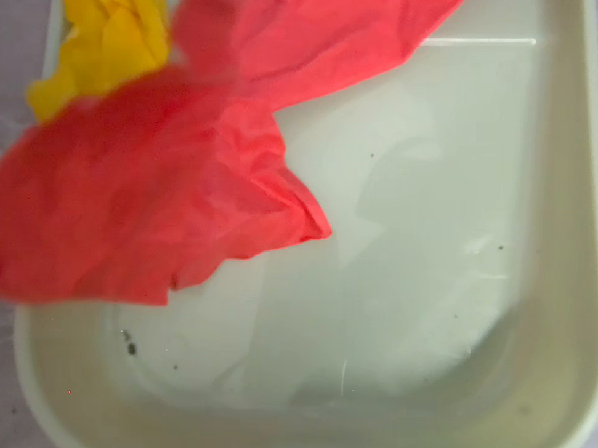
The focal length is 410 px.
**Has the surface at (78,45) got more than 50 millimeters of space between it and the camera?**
yes

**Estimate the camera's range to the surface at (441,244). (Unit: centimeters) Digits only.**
10.6

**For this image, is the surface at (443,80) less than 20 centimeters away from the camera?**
yes

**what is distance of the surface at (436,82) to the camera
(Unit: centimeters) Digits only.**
10.9

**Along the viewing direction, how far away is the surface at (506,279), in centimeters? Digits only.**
10.4

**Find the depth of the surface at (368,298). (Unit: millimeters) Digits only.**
106

